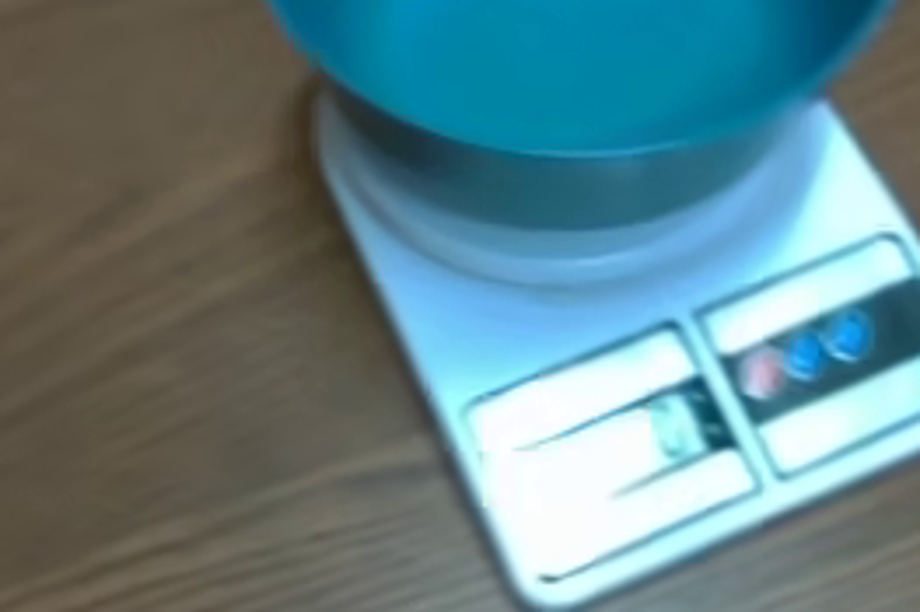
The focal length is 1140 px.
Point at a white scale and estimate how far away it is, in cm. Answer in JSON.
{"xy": [690, 365], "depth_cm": 32.6}
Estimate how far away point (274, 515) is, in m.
0.332
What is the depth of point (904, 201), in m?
0.369
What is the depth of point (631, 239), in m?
0.310
